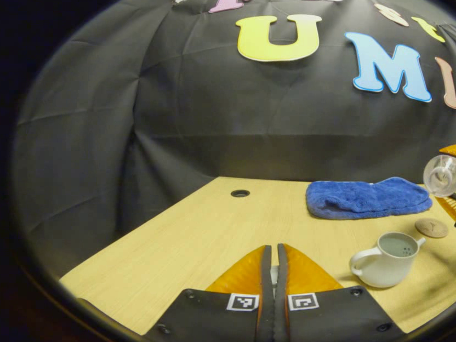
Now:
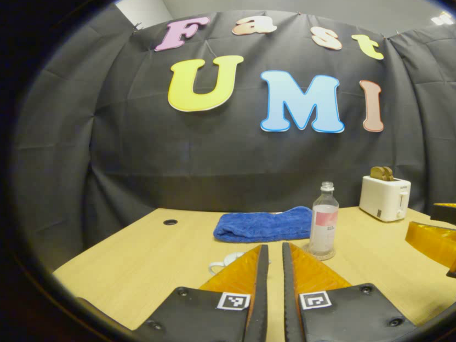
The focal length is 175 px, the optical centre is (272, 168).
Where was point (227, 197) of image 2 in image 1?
[310, 164]
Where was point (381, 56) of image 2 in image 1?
[442, 39]
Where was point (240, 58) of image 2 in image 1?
[318, 17]
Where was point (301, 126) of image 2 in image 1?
[393, 89]
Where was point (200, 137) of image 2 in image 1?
[282, 91]
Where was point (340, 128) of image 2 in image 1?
[428, 98]
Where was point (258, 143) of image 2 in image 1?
[351, 101]
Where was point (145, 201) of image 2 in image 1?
[202, 169]
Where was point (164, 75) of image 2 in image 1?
[227, 31]
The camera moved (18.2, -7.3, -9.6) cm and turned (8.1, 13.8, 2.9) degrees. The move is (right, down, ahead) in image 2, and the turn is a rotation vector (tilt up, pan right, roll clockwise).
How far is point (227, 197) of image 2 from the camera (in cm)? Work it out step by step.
Same point in image 1: (310, 164)
Lens distortion: too large to triangulate
Depth ~ 71.2 cm
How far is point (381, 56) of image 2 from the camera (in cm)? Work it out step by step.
Same point in image 1: (442, 39)
Lens distortion: too large to triangulate
Depth ~ 71.9 cm
